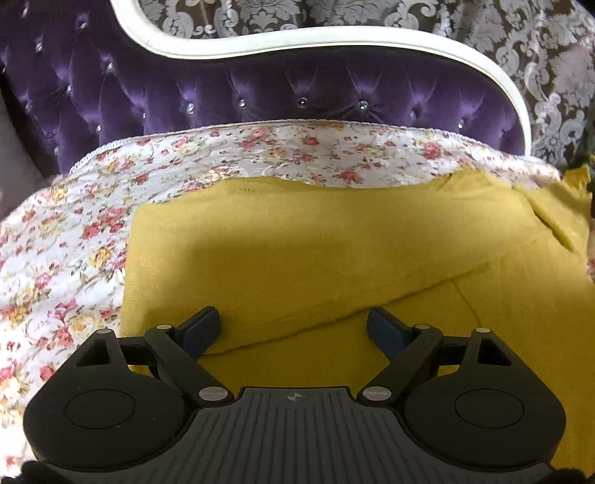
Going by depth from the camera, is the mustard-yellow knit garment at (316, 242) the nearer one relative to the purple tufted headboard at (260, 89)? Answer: Yes
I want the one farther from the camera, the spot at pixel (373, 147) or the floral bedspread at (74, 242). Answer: The spot at pixel (373, 147), by depth.
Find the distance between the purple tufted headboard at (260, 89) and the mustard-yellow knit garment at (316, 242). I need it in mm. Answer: Around 321 mm.
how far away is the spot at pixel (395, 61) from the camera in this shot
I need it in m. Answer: The spot at pixel (395, 61) sits about 0.345 m away.
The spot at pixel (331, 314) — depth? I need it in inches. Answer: The camera is 5.9 in from the spot at pixel (331, 314).
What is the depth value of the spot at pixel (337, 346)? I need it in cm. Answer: About 13.5 cm.
